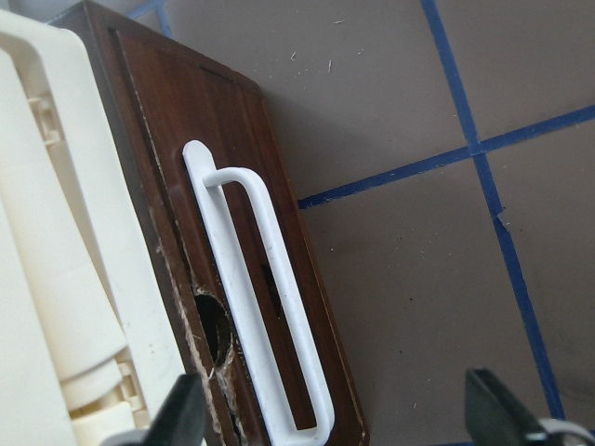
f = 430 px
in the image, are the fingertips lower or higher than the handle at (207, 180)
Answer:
lower
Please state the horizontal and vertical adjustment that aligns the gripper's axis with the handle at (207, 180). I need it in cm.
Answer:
left 6.3 centimeters / up 7.3 centimeters
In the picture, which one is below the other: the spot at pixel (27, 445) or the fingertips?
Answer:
the spot at pixel (27, 445)
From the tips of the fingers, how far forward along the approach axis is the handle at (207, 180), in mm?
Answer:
about 86 millimeters
